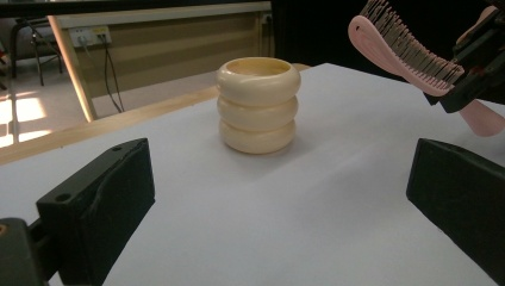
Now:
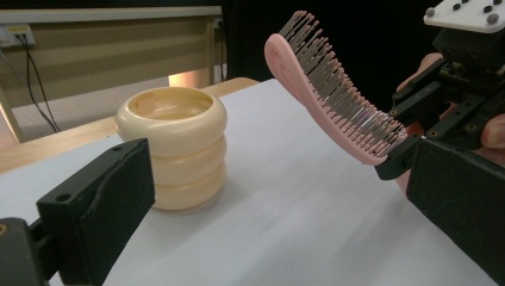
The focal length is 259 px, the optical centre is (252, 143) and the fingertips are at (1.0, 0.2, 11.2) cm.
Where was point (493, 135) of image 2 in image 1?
out of view
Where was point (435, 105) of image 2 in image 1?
[492, 49]
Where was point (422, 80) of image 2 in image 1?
[479, 30]
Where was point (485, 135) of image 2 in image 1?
out of view
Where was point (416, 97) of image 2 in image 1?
[474, 45]
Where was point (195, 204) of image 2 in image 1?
[272, 150]
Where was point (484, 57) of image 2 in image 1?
out of view
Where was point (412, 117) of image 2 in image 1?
[472, 62]
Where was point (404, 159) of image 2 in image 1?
[465, 92]
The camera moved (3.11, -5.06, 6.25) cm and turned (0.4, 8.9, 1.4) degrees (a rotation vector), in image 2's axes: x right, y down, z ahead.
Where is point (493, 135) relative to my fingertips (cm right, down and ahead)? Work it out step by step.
In image 1: out of view, so can't triangulate
Estimated depth ~ 17.9 cm
Right of the camera ~ 16.8 cm
Down from the camera ~ -0.5 cm
Offset = (right, down, depth) - fingertips = (16.8, -0.5, 17.9) - (1.0, 0.2, 11.2) = (15.8, -0.7, 6.7) cm
Would closing now pinch that exact spot? no
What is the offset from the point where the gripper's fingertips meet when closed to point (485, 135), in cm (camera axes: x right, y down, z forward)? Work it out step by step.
In image 1: out of view, so can't triangulate
Estimated depth ~ 18.4 cm
Right of the camera ~ 16.7 cm
Down from the camera ~ -0.6 cm
Offset = (right, down, depth) - fingertips = (16.7, -0.6, 18.4) - (1.0, 0.2, 11.2) = (15.7, -0.8, 7.2) cm
Would closing now pinch that exact spot? no
